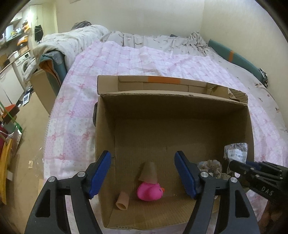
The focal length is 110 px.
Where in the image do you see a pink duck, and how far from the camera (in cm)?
(149, 191), 16.8 cm

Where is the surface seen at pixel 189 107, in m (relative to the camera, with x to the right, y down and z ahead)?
(0.080, -0.025, 0.178)

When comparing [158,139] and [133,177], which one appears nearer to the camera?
[133,177]

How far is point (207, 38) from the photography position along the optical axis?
1013mm

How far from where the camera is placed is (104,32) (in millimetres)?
757

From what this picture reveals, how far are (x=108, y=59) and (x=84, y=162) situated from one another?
500 millimetres

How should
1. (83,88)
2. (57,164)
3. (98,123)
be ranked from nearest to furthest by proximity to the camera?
1. (98,123)
2. (57,164)
3. (83,88)

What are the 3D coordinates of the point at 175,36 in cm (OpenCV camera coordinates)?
(43.1, -111.8, 108.6)

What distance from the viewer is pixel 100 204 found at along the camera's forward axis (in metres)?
0.099

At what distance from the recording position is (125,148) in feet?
0.713

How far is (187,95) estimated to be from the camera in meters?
0.140

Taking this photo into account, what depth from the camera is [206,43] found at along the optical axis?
1.035 m

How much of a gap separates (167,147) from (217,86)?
22.9 centimetres

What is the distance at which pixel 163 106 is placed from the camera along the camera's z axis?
17.3 cm

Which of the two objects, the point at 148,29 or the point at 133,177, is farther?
the point at 148,29

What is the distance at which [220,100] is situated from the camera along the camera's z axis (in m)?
0.146

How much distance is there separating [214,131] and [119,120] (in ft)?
0.772

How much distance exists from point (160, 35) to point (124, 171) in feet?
5.475
